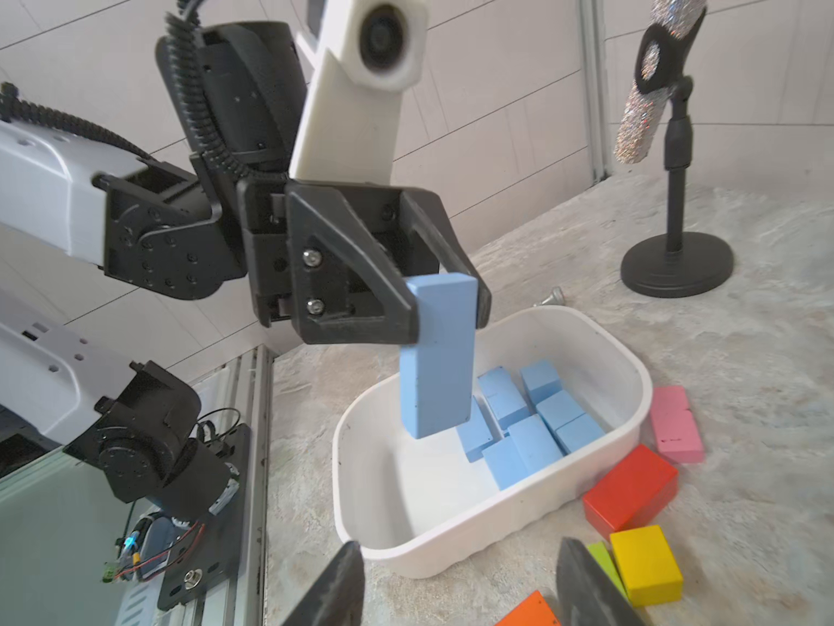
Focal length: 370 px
I need the white plastic tray at [641, 391] at the long matte sky-blue brick at [436, 363]. Do I move it left or right in the picture? Left
Would a robot that picked up the white plastic tray at [641, 391] and carried it to the long matte sky-blue brick at [436, 363] need to move it farther from the camera or closer to the camera? Closer
relative to the camera, is the long matte sky-blue brick at [436, 363] farther or closer than the single tray at [517, 510]? Closer
Looking at the gripper camera image, is the long matte sky-blue brick at [436, 363] narrower than 1 centimetre? Write 1 for yes and 0 for no. 0
